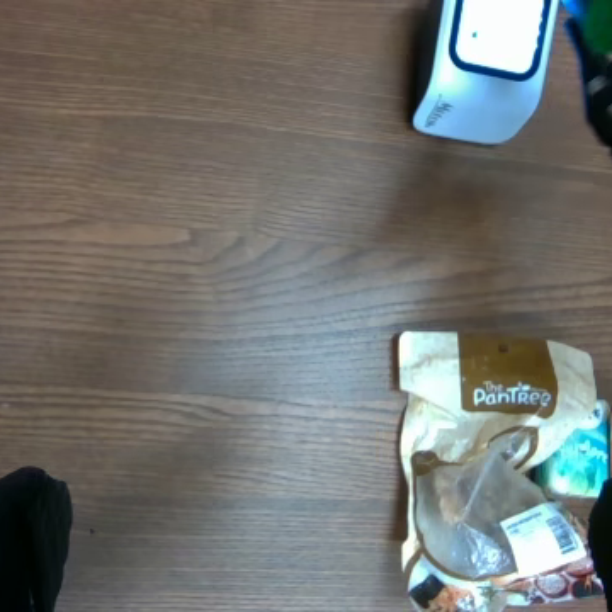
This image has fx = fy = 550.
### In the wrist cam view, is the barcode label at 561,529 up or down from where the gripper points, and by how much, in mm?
down 227 millimeters

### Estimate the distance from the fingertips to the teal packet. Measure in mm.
384 millimeters

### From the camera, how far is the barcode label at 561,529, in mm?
373 millimeters

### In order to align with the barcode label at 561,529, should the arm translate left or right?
right

